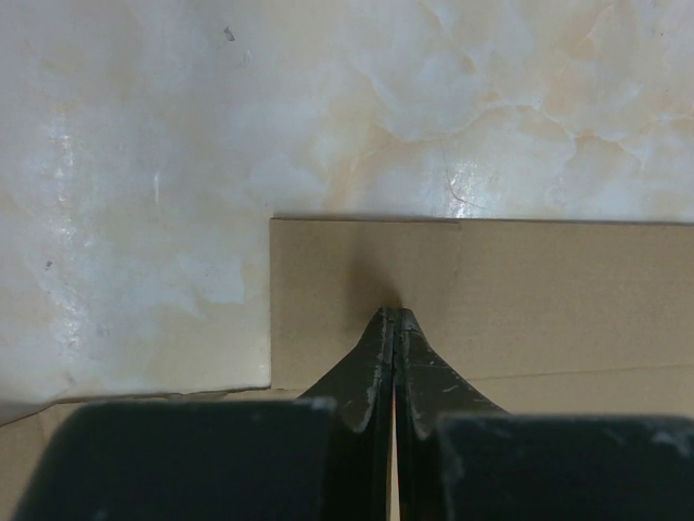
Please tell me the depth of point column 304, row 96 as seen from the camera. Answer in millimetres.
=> Around 126 millimetres
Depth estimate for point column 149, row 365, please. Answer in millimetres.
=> Around 149 millimetres
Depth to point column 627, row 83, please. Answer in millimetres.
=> Around 134 millimetres
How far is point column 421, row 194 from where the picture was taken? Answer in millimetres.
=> Around 139 millimetres
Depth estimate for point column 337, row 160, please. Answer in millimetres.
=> Around 133 millimetres
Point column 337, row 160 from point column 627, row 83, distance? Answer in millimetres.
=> Around 91 millimetres
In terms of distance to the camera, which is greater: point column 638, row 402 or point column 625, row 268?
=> Point column 638, row 402
